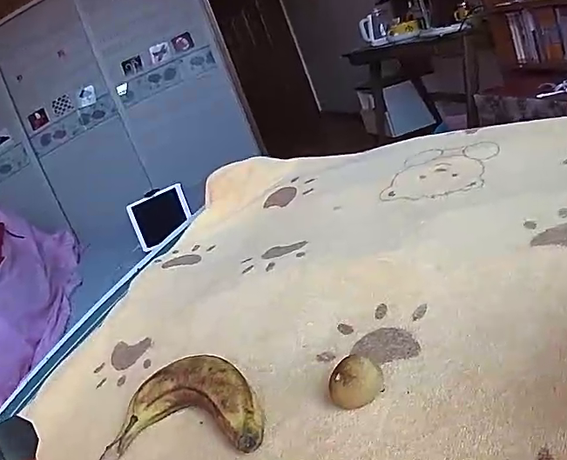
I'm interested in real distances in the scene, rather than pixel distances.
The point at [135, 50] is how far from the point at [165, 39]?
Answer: Approximately 0.223 metres.
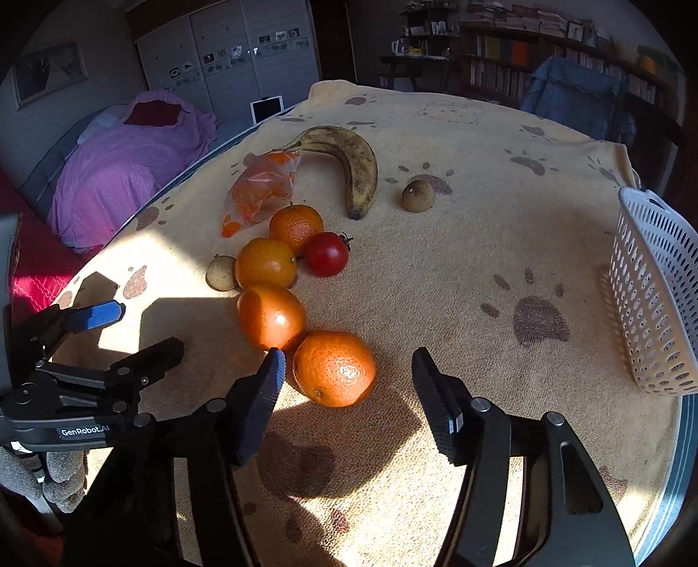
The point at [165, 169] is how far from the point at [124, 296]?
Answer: Approximately 1.210 metres.
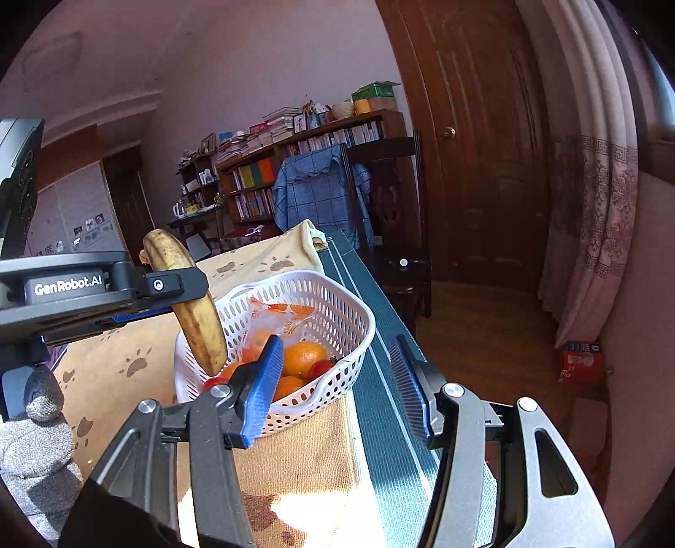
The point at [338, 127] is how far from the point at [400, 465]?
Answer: Approximately 1.537 metres.
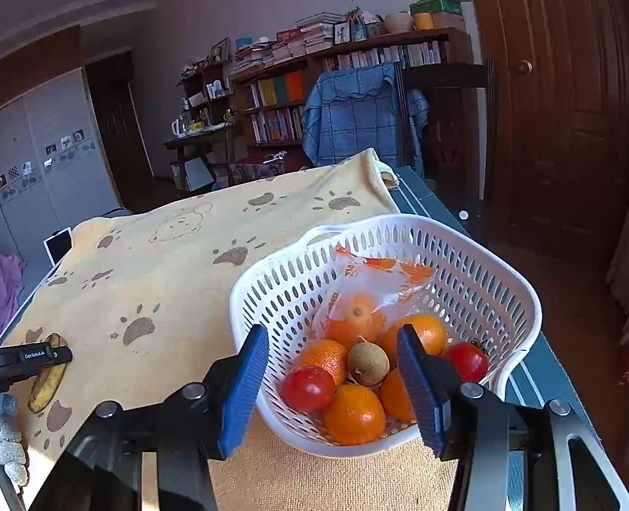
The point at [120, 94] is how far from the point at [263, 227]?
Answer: Approximately 5.671 metres.
